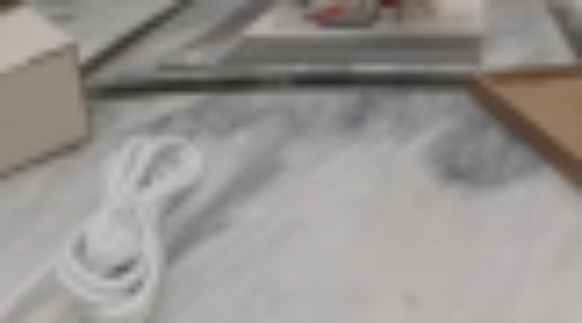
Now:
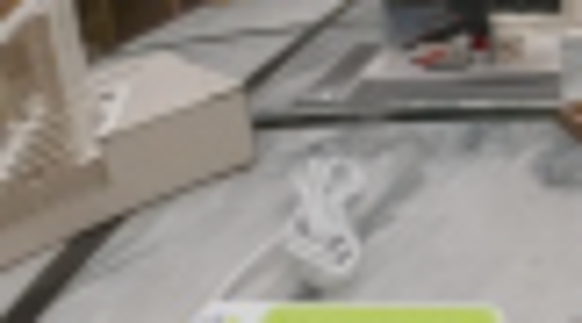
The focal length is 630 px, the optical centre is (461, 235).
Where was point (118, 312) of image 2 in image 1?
out of view
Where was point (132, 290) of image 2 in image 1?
out of view
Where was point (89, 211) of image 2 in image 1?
out of view
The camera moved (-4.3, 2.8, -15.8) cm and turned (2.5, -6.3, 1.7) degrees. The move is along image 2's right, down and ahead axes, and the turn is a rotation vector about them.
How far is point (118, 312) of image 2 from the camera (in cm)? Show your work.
In image 1: out of view, so can't triangulate
Estimated depth ≈ 43.5 cm
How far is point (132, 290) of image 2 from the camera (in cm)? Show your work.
In image 1: out of view, so can't triangulate
Estimated depth ≈ 46.2 cm
